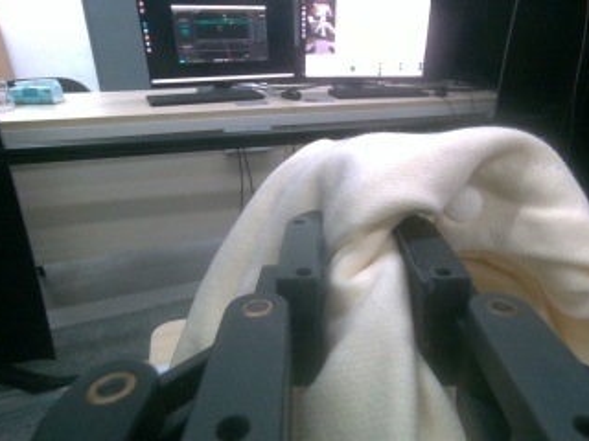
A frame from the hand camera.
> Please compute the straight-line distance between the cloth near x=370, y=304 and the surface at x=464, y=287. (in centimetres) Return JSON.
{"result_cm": 1.8}
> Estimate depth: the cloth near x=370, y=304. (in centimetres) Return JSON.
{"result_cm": 7.8}
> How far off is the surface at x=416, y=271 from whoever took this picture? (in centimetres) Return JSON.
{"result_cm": 7.9}
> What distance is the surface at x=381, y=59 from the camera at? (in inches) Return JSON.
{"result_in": 70.8}
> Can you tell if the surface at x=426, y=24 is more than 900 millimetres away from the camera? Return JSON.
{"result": true}
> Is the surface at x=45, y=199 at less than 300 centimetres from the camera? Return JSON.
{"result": true}
